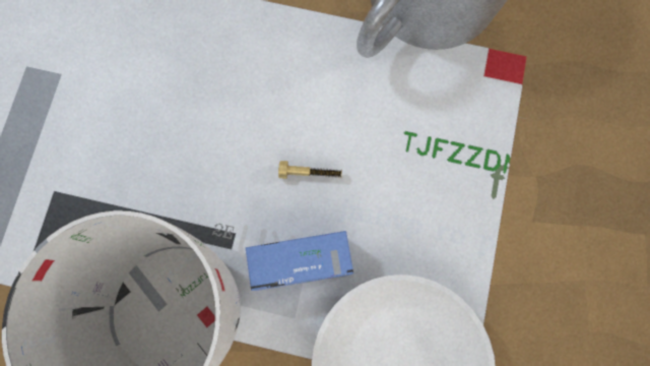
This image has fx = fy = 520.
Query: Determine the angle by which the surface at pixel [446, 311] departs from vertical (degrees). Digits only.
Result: 43
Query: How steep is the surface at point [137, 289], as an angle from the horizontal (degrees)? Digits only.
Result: 0
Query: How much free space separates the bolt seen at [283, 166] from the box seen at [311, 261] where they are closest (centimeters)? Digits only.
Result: 4
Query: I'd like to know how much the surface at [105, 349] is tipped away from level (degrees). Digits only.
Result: 83
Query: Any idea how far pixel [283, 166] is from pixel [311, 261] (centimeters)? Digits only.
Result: 7
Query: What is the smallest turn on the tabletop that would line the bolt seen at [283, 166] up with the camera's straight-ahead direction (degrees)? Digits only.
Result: 86
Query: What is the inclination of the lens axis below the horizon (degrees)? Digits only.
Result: 78
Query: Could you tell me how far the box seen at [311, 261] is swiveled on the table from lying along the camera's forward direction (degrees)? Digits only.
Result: 81
